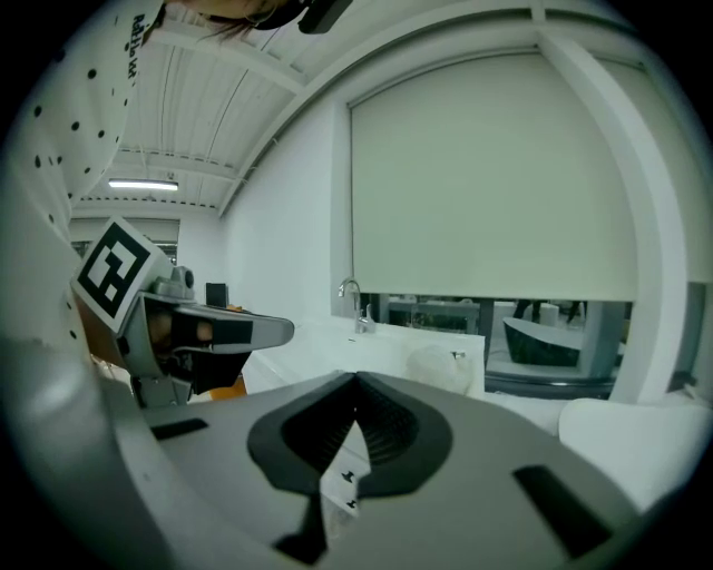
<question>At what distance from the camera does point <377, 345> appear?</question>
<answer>about 64.4 cm</answer>
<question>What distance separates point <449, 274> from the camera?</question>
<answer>about 73.5 cm</answer>
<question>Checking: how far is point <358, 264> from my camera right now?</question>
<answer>about 105.6 cm</answer>
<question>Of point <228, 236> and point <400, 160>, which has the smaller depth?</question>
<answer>point <400, 160></answer>
